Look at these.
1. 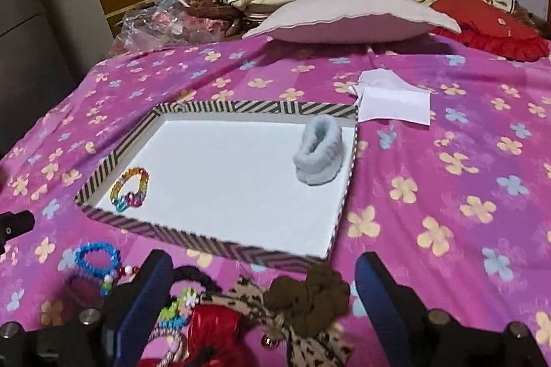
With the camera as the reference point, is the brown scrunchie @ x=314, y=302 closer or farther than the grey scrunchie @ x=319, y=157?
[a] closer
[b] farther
a

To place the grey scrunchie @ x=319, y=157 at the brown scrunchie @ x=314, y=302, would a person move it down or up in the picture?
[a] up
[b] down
b

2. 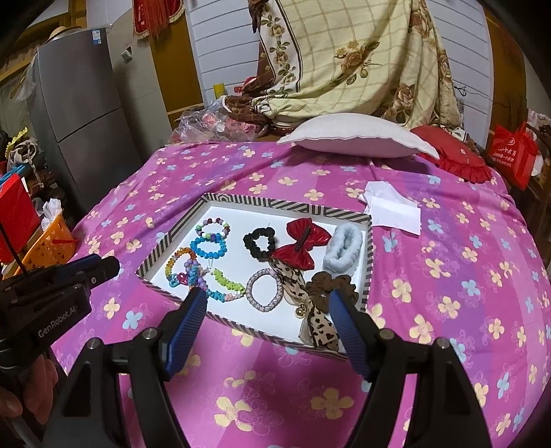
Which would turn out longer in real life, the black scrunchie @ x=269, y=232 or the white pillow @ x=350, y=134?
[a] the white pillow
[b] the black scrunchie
a

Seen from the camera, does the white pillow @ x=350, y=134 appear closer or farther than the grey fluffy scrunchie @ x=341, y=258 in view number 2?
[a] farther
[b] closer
a

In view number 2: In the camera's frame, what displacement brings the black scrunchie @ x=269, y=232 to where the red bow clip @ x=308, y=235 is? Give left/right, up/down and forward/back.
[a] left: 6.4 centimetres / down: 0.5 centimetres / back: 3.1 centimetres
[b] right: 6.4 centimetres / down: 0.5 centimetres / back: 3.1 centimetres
b

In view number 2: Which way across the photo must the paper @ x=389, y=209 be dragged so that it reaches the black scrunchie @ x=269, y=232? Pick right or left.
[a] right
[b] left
b

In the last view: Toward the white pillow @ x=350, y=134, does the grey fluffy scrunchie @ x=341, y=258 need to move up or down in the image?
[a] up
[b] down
a

